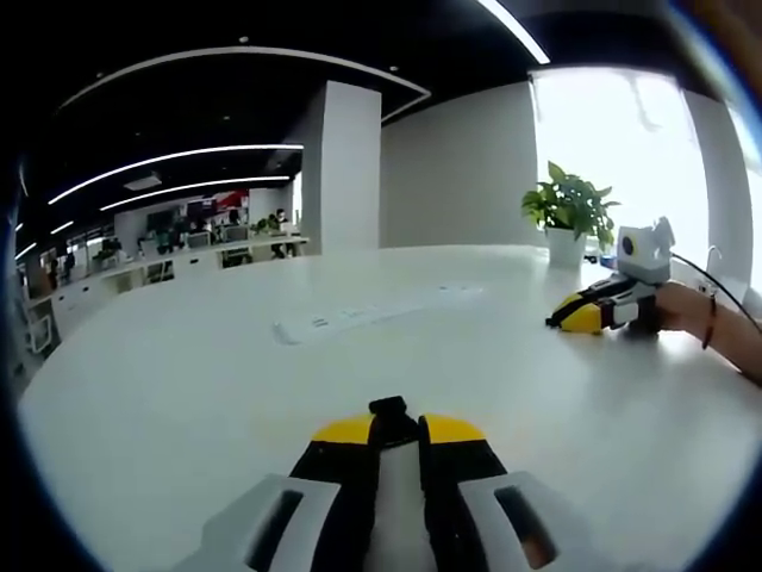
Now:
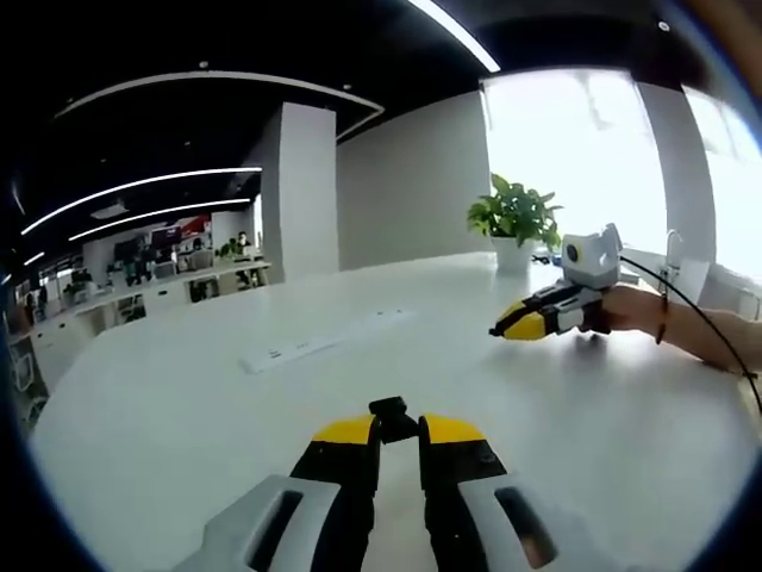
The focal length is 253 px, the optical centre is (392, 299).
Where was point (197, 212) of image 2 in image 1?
[234, 187]
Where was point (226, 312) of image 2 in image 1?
[258, 280]
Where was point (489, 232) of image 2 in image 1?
[544, 222]
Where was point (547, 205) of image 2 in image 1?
[603, 200]
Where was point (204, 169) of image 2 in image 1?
[243, 145]
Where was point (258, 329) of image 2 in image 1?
[295, 298]
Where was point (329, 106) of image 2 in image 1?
[374, 87]
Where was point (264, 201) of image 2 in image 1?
[305, 180]
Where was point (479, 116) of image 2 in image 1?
[527, 107]
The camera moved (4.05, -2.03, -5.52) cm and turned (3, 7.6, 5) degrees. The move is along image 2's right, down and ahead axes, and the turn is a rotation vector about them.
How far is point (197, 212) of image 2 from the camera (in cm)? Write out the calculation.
Match in image 1: (234, 187)
Lens distortion: too large to triangulate
Depth by eye ≈ 393.7 cm
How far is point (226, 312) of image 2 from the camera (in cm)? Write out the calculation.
Match in image 1: (258, 280)
Lens distortion: too large to triangulate
Depth by eye ≈ 48.5 cm
